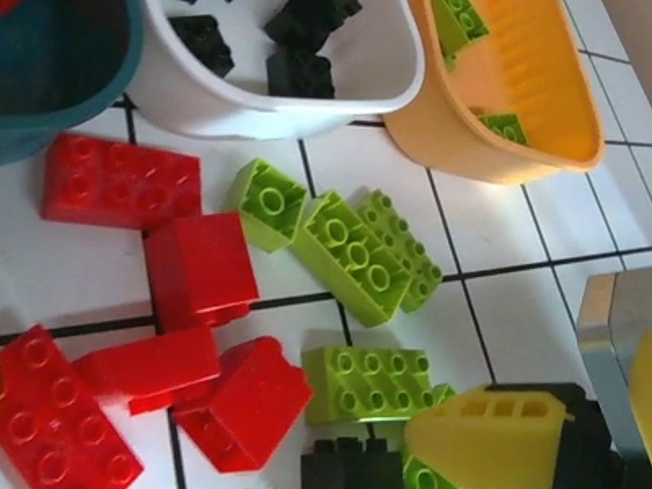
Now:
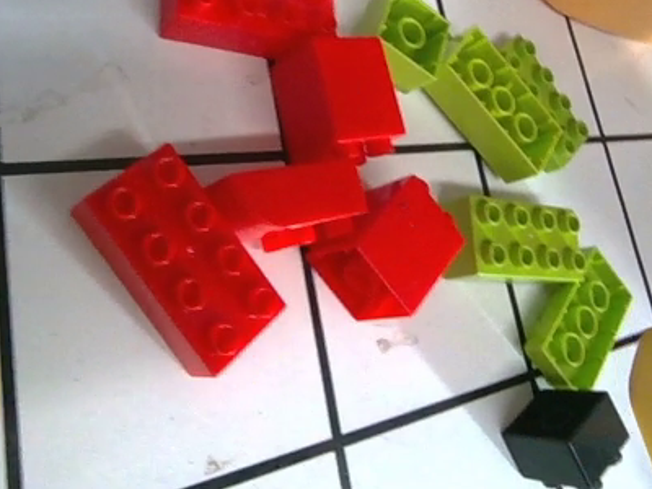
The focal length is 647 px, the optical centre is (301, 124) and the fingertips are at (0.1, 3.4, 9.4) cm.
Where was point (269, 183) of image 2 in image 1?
[129, 356]
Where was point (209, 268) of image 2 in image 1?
[71, 440]
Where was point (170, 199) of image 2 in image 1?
[37, 378]
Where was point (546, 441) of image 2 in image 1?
out of view
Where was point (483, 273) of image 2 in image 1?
[335, 418]
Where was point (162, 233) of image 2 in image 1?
[27, 412]
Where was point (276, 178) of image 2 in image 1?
[135, 351]
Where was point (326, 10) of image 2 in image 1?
[193, 189]
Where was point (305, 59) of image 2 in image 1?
[171, 236]
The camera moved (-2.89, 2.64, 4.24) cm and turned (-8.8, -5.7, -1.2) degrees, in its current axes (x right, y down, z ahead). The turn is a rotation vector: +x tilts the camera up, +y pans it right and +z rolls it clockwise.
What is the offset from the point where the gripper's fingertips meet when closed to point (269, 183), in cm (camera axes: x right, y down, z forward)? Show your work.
Same point in image 1: (129, 356)
Lens distortion: small
Corrected for the turn = (129, 356) rotated by (8.8, 5.7, 1.2) degrees = (198, 243)
Parallax in x = 198 - 269 = -71 px
Pixels from centre = 198 - 301 = -103 px
Depth = (focal length * move right - pixels from centre * move ahead) / parallax = (647 * (-2.89) - (-103) * 4.24) / (-71) = (-1869.83 - (-436.72)) / (-71) = -1433.11 / (-71) = 20.2 cm
Right of the camera = (x - centre x) * depth / focal length = (269 - 301) * 20.2 / 647 = -1.0 cm
Down from the camera = (y - centre y) * depth / focal length = (183 - 124) * 20.2 / 647 = 1.8 cm
Offset = (right, down, depth) - fingertips = (-1.0, 1.8, 20.2) - (0.1, 3.4, 9.4) = (-1.1, -1.6, 10.8) cm
Between the fingers? no
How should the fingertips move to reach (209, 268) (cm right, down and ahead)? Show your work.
Same point in image 1: (71, 440)
Lens distortion: small
Corrected for the turn = (71, 440) rotated by (8.8, 5.7, 1.2) degrees = (147, 314)
Parallax in x = 147 - 209 = -62 px
Pixels from centre = 147 - 301 = -154 px
Depth = (focal length * move right - pixels from centre * move ahead) / parallax = (647 * (-2.89) - (-154) * 4.24) / (-62) = (-1869.83 - (-652.96)) / (-62) = -1216.87 / (-62) = 19.6 cm
Right of the camera = (x - centre x) * depth / focal length = (209 - 301) * 19.6 / 647 = -2.8 cm
Down from the camera = (y - centre y) * depth / focal length = (268 - 124) * 19.6 / 647 = 4.4 cm
Offset = (right, down, depth) - fingertips = (-2.8, 4.4, 19.6) - (0.1, 3.4, 9.4) = (-2.9, 1.0, 10.2) cm
Between the fingers? no
